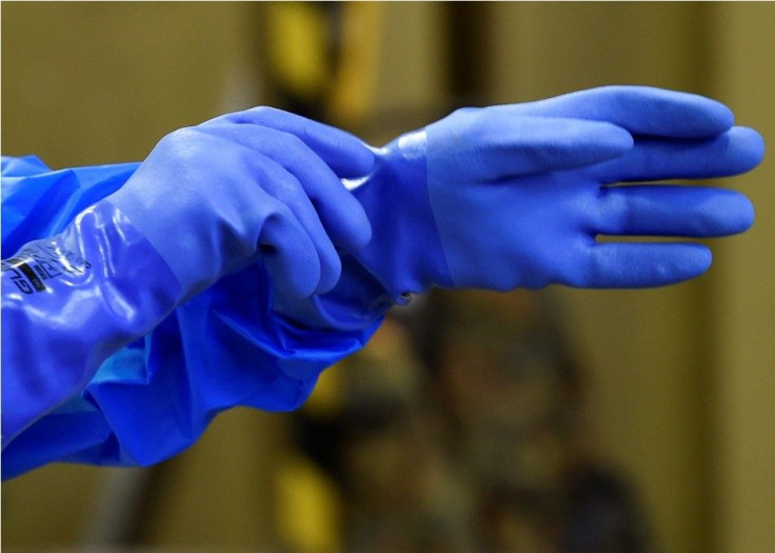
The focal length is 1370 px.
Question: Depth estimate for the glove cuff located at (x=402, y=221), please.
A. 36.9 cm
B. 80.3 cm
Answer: B

